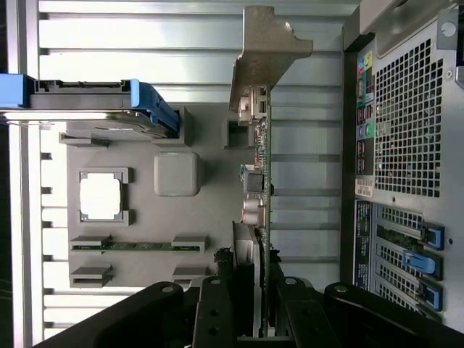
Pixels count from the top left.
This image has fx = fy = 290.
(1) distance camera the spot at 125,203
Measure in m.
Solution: Approx. 0.325 metres
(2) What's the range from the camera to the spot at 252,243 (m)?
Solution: Approx. 0.133 metres
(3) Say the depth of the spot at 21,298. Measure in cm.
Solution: Approx. 33.6 centimetres
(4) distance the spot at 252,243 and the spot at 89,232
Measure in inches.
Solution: Approx. 10.2 inches
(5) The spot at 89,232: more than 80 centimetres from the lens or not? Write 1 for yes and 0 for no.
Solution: 0
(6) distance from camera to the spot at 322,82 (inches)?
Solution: Approx. 12.8 inches
